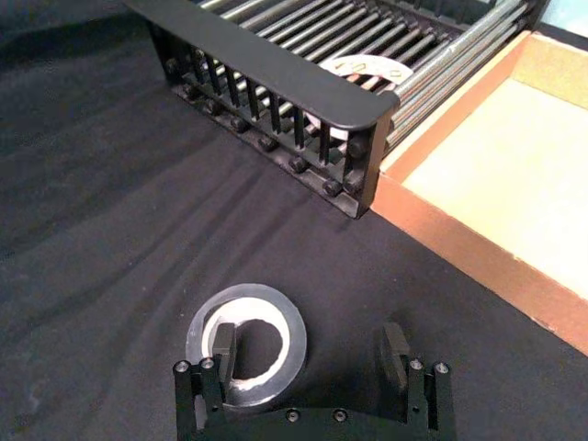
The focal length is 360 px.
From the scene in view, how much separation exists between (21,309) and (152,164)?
0.13 meters

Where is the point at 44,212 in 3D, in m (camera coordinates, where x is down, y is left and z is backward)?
(-0.009, 0.180, -0.256)

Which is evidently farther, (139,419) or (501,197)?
(501,197)

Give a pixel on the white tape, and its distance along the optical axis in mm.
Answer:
(367,69), 302 mm

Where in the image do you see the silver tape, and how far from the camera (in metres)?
(246, 344), 0.196 metres

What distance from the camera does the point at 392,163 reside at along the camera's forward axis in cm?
21.6

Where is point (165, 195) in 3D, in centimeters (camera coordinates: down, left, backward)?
(-2.2, 9.4, -25.9)

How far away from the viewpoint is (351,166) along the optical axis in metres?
0.21

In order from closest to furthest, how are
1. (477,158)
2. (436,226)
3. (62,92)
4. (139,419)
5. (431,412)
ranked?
(431,412) → (139,419) → (436,226) → (477,158) → (62,92)

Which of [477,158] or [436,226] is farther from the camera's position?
[477,158]

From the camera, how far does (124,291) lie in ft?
0.71

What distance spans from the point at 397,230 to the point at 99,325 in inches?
7.42

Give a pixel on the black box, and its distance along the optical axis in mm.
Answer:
(277, 69), 191 mm

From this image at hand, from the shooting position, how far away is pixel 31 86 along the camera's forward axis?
34.5 cm

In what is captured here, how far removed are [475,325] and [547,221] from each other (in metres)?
0.09

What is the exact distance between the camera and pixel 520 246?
220mm

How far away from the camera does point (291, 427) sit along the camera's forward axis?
114mm

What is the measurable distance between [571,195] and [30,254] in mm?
362

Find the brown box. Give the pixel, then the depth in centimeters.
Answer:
(496,175), 25.2 centimeters

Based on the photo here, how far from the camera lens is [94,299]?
216 millimetres

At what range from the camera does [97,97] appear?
0.33m
